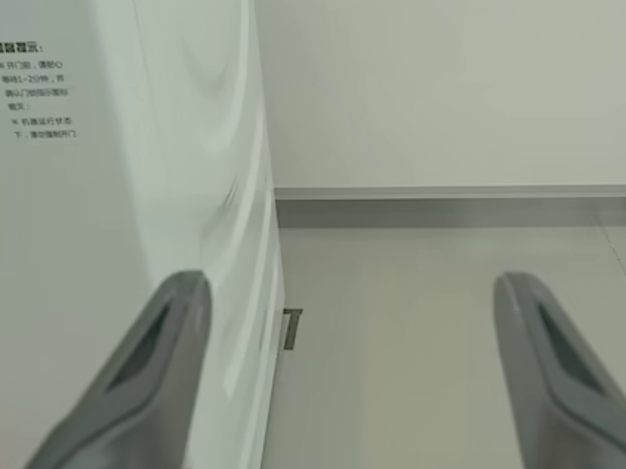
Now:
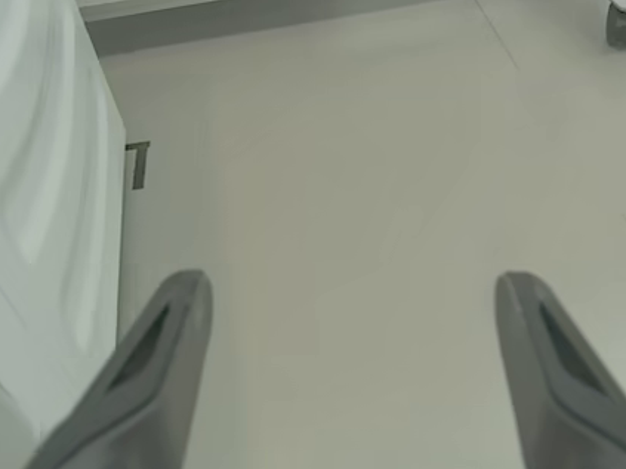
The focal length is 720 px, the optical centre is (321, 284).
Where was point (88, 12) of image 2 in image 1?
[278, 192]
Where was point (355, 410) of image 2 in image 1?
out of view
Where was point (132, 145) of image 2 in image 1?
[288, 310]
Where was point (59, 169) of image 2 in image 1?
[250, 327]
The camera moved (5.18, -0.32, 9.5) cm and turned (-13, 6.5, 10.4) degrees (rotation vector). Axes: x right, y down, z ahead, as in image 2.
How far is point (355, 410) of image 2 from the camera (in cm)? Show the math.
Match in image 1: out of view, so can't triangulate
Depth by eye: about 52.9 cm
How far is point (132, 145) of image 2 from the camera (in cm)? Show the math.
Match in image 1: (288, 310)
Lens distortion: small
With the camera's turn undone = (288, 310) rotated by (13, -6.5, -10.4) degrees = (194, 158)
Parallax in x = 194 - 132 = 62 px
Pixels from centre = 194 - 321 = -127 px
Depth = (focal length * move right - pixels from centre * move ahead) / parallax = (720 * 5.18 - (-127) * 9.5) / 62 = (3729.6 - (-1206.5)) / 62 = 4936.1 / 62 = 79.6 cm
